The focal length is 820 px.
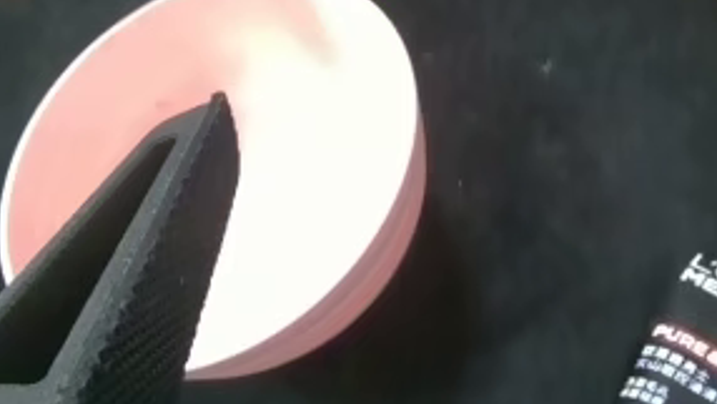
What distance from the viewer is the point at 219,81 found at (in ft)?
1.093

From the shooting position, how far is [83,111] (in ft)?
1.045

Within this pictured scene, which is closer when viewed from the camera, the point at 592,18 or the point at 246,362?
the point at 246,362

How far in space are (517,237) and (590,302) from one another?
0.038 meters

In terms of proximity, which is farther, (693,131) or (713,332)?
(693,131)

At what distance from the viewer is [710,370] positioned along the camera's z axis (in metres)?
0.230

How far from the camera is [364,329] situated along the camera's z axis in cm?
30.4

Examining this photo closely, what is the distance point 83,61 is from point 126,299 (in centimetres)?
24.5

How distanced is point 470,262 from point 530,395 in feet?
0.179

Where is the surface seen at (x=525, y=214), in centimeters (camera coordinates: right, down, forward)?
(6.3, 0.5, 30.2)

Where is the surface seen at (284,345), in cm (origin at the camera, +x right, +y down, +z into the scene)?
(-2.1, 4.3, 25.1)

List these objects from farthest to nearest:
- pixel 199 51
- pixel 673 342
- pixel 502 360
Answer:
pixel 199 51
pixel 502 360
pixel 673 342

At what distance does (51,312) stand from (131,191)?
0.065ft

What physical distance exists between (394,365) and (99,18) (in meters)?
0.261

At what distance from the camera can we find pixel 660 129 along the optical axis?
29.7 cm

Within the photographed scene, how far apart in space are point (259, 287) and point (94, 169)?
0.075m

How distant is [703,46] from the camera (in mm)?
305

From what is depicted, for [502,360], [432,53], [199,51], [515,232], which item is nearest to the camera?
[502,360]

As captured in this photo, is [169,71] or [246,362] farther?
[169,71]

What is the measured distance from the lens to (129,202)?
0.356ft

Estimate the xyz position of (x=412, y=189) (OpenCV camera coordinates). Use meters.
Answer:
(0.018, -0.004, 0.260)

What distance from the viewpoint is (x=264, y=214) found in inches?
13.09

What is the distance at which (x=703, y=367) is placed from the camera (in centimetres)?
23.1
